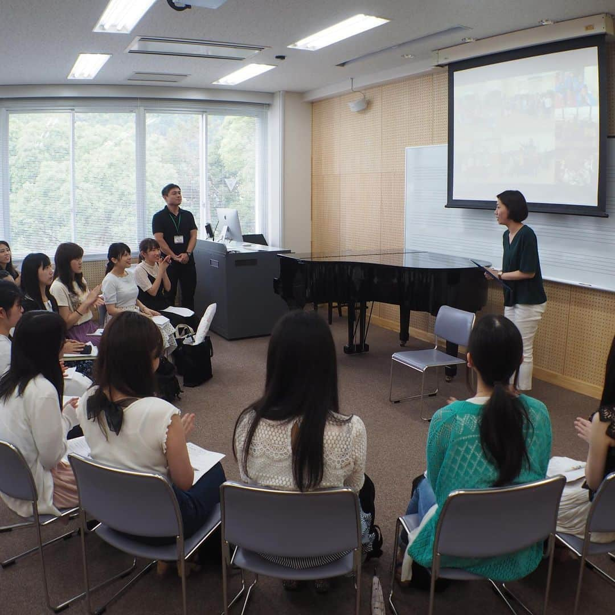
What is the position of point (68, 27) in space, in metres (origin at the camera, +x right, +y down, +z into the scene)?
(-1.77, -2.07, 4.60)

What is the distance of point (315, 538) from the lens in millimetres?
1868

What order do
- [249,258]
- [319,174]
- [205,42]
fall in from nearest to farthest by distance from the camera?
[205,42] < [249,258] < [319,174]

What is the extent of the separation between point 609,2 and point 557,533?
347cm

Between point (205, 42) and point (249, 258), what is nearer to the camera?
point (205, 42)

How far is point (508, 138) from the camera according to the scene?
5.22 meters

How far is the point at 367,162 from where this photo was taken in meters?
7.32

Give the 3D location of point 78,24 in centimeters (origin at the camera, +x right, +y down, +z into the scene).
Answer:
(-167, -206, 452)

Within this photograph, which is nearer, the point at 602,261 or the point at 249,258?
the point at 602,261

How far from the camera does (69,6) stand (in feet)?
13.4

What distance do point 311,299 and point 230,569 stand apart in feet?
9.99

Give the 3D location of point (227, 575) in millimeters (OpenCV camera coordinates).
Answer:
(-311, 1043, 2412)

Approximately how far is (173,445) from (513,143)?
165 inches

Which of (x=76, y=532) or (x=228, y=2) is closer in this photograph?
(x=76, y=532)

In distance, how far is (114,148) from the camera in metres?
7.73

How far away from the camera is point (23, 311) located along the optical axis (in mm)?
3795

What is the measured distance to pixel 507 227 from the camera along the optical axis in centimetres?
535

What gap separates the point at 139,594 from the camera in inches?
98.4

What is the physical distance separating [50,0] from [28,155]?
12.8ft

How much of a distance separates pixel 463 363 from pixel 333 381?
274 centimetres

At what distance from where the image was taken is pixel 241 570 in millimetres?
2627

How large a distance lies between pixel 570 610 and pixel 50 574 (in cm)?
212

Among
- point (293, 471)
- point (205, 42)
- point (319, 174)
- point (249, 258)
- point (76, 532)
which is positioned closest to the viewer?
point (293, 471)
